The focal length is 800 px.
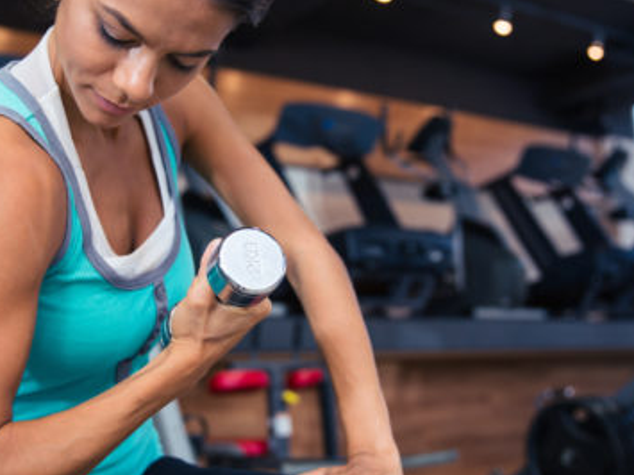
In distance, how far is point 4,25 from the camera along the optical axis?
13.7 feet

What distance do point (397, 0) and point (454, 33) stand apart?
4.15 meters

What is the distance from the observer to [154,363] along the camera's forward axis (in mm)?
757

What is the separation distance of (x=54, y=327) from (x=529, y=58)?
6239 millimetres

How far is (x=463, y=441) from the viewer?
13.8 ft

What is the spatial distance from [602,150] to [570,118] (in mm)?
480

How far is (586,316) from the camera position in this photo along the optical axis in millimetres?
4861

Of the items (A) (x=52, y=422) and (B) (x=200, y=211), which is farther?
(B) (x=200, y=211)

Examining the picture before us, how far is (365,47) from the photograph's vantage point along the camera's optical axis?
580 centimetres

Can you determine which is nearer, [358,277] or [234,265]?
[234,265]

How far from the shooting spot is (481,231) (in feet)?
15.1

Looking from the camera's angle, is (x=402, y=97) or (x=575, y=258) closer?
(x=575, y=258)

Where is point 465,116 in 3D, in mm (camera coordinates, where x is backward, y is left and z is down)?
(-6395, -1157, -947)

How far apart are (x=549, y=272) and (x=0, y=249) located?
181 inches

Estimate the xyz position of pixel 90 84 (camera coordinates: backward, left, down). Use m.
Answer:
(-0.84, 0.24, -0.16)

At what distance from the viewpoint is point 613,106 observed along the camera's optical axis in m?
7.11

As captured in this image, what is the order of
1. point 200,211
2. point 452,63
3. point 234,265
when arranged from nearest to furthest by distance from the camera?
point 234,265, point 200,211, point 452,63

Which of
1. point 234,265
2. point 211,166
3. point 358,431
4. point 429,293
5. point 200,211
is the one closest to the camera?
point 234,265

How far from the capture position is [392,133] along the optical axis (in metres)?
5.95

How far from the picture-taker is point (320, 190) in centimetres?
528

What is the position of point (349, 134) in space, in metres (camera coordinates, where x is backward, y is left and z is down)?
(-4.28, -0.17, -0.55)

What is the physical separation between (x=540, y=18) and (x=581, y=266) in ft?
5.50

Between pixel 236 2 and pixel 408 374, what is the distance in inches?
134
